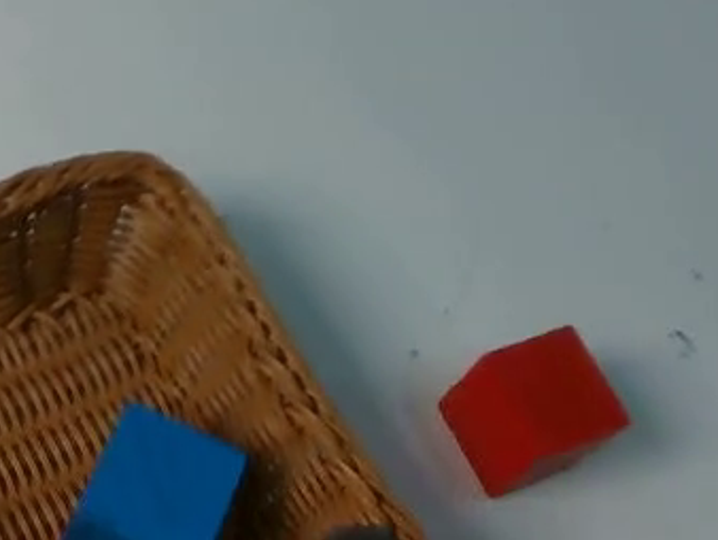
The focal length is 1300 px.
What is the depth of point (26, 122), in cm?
60.9
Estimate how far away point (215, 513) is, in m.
0.465
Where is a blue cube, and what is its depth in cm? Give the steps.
Pixel: (141, 536)
Opposite edges: (91, 481), (216, 539)
Apparent size = sqrt((216 - 91)**2 + (539 - 481)**2) = 138 px
Real size ~ 4.9 cm
Distance = focal length * real size / apparent size = 1300 * 4.9 / 138 = 46.2 cm
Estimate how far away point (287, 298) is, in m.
0.598
